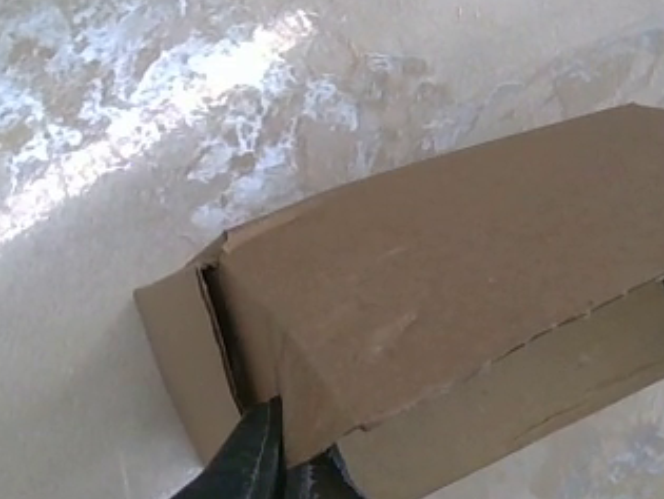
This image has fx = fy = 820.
viewer distance to the spot at <452, 331>: 12 centimeters
the spot at <511, 424> range from camera: 20 centimeters
the spot at <563, 3> camera depth: 31 centimeters
